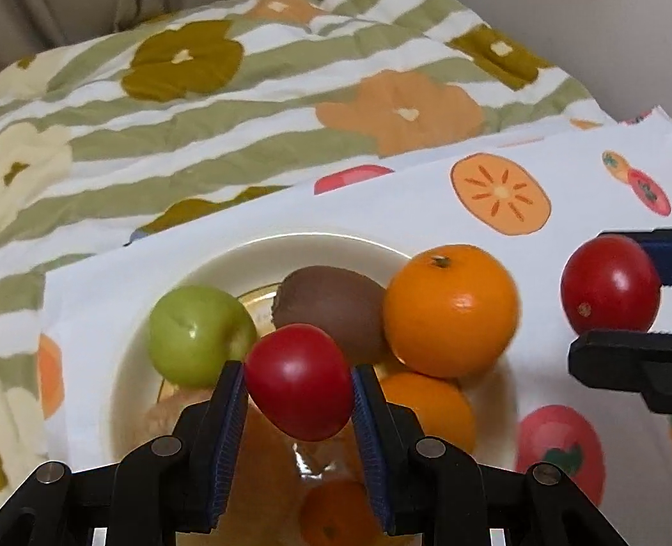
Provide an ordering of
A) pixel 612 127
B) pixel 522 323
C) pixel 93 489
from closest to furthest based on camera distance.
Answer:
1. pixel 93 489
2. pixel 522 323
3. pixel 612 127

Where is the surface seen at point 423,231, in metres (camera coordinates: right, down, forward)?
(0.058, -0.028, 0.256)

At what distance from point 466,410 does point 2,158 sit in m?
0.82

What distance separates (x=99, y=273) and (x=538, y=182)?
343 millimetres

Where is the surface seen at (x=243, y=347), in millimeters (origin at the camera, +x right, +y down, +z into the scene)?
(-42, 34, 176)

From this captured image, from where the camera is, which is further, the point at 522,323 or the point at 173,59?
the point at 173,59

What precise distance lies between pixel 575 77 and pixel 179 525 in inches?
46.55

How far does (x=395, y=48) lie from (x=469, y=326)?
0.69 meters

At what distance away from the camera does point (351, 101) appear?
0.61 m

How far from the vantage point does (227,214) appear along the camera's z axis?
0.27 metres

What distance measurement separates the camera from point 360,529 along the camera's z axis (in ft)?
0.44

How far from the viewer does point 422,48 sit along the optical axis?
0.66 metres

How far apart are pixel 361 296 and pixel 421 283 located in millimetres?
44

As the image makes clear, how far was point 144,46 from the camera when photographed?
673 mm

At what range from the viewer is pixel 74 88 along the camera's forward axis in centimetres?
63.8

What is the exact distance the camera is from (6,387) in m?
0.35

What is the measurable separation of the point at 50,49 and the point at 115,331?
1045mm

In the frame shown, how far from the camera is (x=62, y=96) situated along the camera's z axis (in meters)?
0.62

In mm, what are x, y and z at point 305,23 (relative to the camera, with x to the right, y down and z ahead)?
(-57, -573, 776)

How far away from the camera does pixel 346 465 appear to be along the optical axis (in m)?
0.16

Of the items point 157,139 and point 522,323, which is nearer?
point 522,323

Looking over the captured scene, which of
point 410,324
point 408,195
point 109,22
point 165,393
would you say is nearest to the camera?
point 410,324

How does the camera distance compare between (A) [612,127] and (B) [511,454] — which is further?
(A) [612,127]
